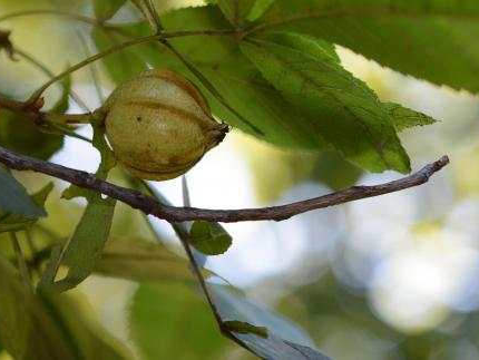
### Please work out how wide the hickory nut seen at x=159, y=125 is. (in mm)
about 28 mm

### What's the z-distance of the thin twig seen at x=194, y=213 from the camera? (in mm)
about 322 mm

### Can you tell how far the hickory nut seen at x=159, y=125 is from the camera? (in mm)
about 332 mm

